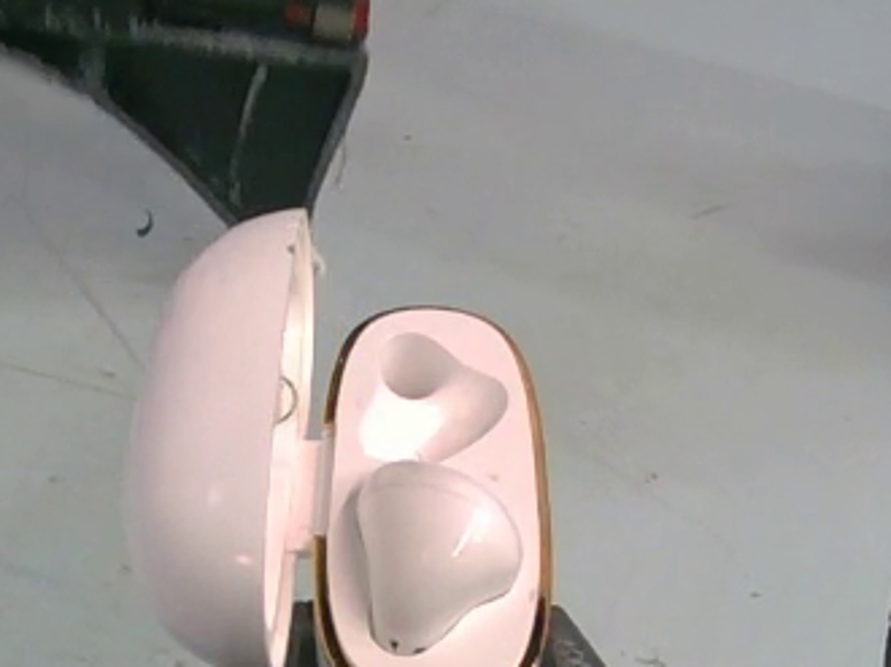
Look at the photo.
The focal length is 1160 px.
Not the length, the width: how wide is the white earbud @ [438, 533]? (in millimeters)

15

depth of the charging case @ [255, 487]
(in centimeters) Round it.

10

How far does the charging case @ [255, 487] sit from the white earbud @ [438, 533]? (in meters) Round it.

0.02

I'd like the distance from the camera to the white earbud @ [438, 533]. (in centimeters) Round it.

11

